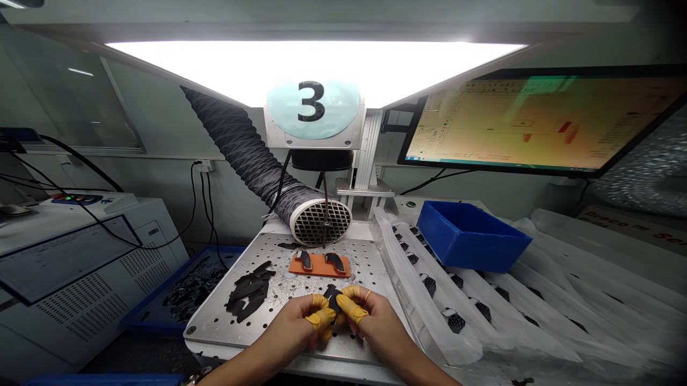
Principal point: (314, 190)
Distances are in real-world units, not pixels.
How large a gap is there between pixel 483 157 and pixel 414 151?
0.530ft

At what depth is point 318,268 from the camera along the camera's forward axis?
0.350 m

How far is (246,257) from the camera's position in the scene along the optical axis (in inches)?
15.31

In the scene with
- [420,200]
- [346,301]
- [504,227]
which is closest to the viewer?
[346,301]

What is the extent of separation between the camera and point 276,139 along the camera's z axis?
173mm

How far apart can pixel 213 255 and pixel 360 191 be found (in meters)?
1.221

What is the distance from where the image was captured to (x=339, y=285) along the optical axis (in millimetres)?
318

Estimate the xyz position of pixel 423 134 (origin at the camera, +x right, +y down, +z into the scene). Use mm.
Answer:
(269, -183, 415)

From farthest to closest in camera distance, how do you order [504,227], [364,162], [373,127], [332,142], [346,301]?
1. [364,162]
2. [373,127]
3. [504,227]
4. [346,301]
5. [332,142]

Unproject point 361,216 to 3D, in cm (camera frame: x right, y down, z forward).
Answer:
(16.5, 12.3, 59.4)

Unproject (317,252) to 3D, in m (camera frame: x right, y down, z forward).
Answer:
(0.008, 0.199, 0.407)

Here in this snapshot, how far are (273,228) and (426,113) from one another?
56.4 centimetres

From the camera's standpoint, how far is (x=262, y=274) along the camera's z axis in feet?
1.084

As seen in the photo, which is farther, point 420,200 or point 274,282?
point 420,200

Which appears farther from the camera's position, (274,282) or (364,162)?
(364,162)

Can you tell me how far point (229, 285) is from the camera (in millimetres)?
313

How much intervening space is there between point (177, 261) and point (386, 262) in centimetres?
119.0

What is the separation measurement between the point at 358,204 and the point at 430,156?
13.49 inches

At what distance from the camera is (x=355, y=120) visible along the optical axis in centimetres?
15.8

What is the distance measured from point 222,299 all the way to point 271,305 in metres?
0.085

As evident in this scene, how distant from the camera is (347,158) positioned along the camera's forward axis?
22.2 centimetres

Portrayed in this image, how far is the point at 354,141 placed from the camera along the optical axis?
16.7cm

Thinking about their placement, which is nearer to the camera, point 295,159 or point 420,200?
point 295,159
